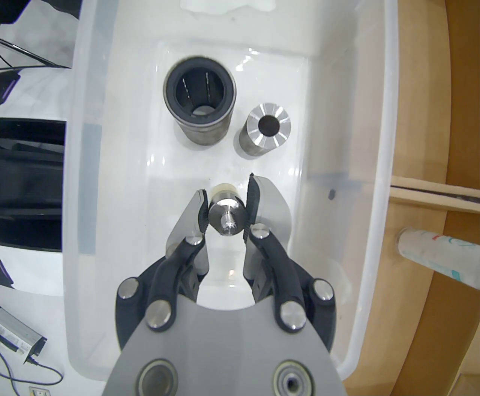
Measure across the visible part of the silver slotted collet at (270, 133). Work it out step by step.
Physical size ≈ 3.8 cm
Opposite edges: (246, 121), (286, 141)
Apparent size = √((286 − 246)² + (141 − 121)²) = 45 px
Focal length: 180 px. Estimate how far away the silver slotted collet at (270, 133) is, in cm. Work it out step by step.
Distance from the camera = focal length × physical size / apparent size = 180 × 3.8 / 45 = 15.2 cm
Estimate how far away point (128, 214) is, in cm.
19.3
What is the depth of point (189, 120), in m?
0.125
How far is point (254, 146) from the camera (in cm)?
16.0
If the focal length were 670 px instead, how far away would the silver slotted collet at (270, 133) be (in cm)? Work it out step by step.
Distance from the camera = focal length × physical size / apparent size = 670 × 3.8 / 45 = 56.6 cm
